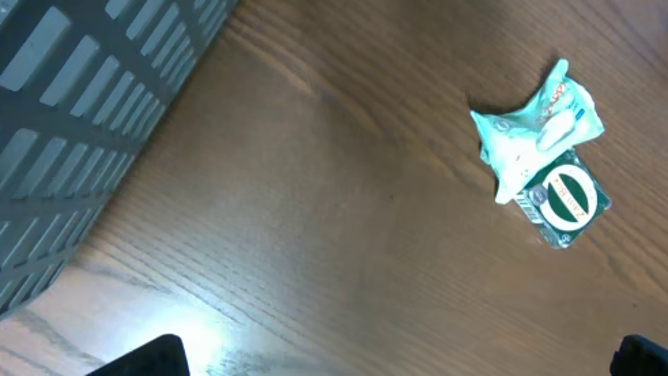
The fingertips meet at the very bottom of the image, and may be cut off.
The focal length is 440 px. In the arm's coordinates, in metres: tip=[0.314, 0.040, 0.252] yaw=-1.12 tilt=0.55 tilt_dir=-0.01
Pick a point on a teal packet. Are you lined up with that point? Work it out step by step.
Teal packet: at (563, 199)
Going straight down, the gripper lands at: (307, 258)
Offset right in the image ≈ 0.211 m
Offset up in the image ≈ 0.051 m
Image right, in the arm's axes = (cos(yaw), sin(yaw)) = (cos(-1.12), sin(-1.12)) = (0.436, -0.900)
Image up, in the arm's axes = (-sin(yaw), cos(yaw)) = (0.900, 0.436)
Move = offset right × image right + offset up × image up = 0.211 × (0.436, -0.900) + 0.051 × (0.900, 0.436) = (0.138, -0.168) m
New position = tip + move = (0.314, 0.040) + (0.138, -0.168) = (0.452, -0.128) m
Length of the move = √(0.138² + (-0.168)²) = 0.217 m
Lined up (within 0.02 m)? 0.217 ≥ 0.02, so no
